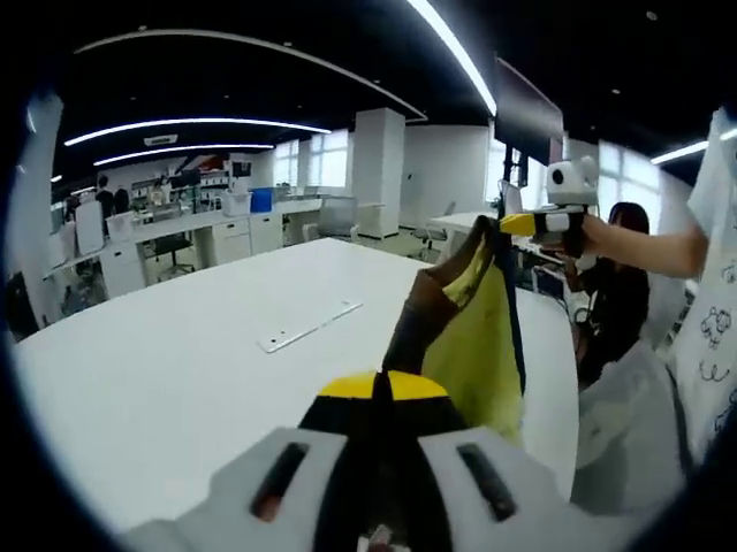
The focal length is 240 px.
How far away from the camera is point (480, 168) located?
450.2 centimetres

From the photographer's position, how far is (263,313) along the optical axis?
565 millimetres

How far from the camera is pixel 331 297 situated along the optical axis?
0.682 metres

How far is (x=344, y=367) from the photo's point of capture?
42.2 centimetres

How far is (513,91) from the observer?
0.649m

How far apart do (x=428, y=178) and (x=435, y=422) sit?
18.301 feet

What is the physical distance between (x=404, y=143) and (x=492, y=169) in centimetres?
215.8

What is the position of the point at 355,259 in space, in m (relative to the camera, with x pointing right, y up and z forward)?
(-0.101, 0.050, 1.017)

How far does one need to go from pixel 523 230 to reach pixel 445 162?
5329 mm

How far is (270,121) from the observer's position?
422.0 centimetres

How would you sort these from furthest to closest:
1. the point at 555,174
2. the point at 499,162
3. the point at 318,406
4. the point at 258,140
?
the point at 258,140
the point at 499,162
the point at 555,174
the point at 318,406

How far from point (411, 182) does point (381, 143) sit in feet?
4.421

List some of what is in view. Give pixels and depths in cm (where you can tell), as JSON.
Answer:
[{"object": "white desk", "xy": [173, 355]}, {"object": "garment", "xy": [466, 339]}, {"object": "long pale strip", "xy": [309, 326], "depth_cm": 53.7}]

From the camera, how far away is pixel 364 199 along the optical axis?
4751 mm

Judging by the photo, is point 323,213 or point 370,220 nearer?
point 323,213

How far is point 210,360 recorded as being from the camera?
37.3 centimetres

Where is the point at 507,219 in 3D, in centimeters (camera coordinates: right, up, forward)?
(16.2, 6.6, 27.2)

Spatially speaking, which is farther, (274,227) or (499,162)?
(499,162)
